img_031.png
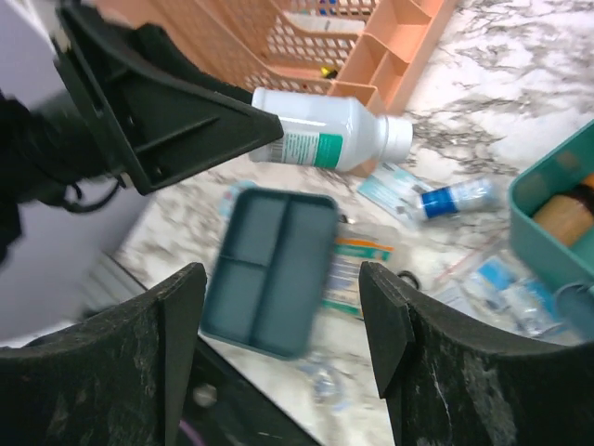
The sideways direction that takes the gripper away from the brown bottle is left.
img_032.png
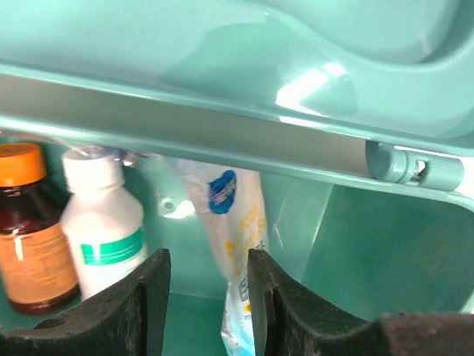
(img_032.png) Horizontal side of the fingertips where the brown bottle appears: left
